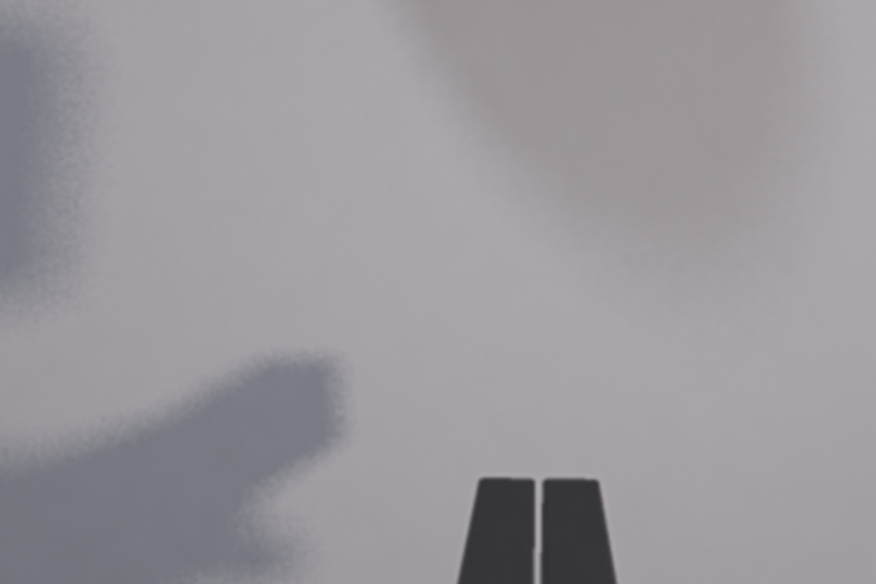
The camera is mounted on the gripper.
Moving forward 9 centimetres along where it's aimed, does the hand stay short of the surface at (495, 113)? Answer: nope
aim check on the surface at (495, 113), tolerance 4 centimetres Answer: yep
